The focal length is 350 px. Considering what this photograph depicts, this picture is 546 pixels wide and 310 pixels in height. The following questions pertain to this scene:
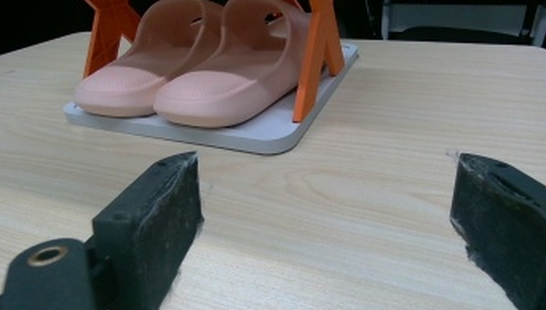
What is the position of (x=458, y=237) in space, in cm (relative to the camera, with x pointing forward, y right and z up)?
(17.8, 9.8, -4.3)

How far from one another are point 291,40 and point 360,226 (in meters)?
0.19

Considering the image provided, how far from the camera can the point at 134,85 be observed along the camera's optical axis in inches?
11.90

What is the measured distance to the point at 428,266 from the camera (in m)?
0.17

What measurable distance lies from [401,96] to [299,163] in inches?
5.73

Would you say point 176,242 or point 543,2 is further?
point 543,2

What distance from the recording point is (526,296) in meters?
0.07

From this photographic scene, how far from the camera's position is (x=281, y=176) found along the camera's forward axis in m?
0.24

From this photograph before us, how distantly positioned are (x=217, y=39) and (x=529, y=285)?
358mm

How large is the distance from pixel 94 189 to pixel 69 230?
0.04m

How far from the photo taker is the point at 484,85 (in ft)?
1.09

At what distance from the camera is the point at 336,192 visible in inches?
8.59

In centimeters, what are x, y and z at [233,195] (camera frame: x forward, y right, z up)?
(22.5, -2.5, -2.6)

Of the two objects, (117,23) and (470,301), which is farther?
(117,23)

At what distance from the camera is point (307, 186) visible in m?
0.23

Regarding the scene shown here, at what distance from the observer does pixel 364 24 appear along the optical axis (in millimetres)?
2150

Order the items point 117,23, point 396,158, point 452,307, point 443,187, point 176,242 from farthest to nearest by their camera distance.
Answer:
point 117,23, point 396,158, point 443,187, point 452,307, point 176,242

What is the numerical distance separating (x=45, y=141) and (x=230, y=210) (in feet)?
0.67

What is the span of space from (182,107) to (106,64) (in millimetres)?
176

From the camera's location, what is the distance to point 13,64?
0.54 m

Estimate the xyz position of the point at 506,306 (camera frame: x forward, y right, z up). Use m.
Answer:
(0.143, 0.101, -0.065)

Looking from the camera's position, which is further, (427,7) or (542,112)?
(427,7)

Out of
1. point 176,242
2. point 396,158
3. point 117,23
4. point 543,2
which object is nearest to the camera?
point 176,242
